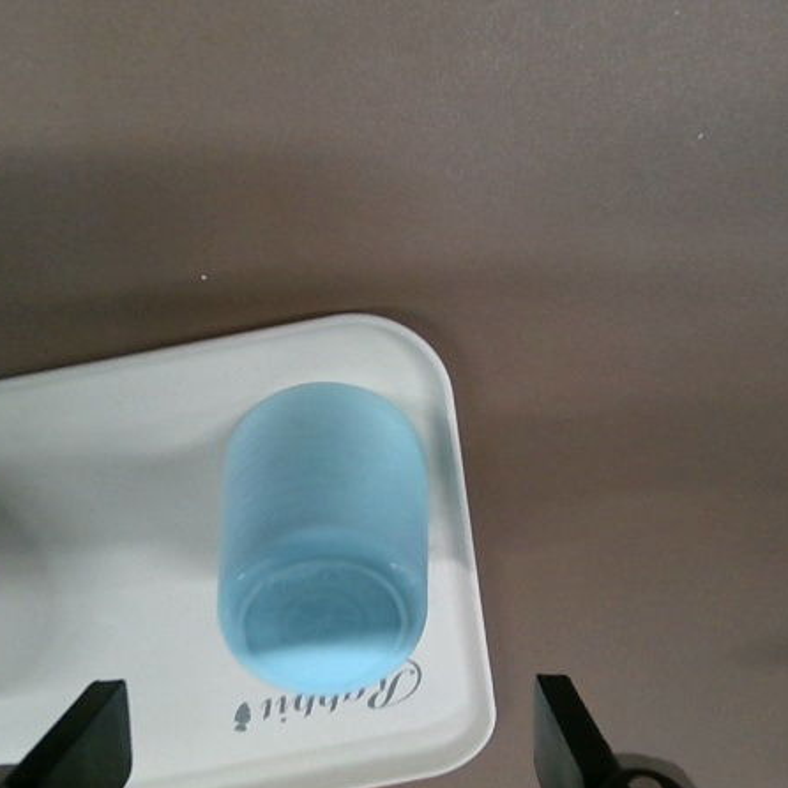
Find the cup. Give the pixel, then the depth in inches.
<324, 553>, 6.5 in

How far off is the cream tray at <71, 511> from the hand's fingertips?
5.6 in

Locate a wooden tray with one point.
no wooden tray in this image

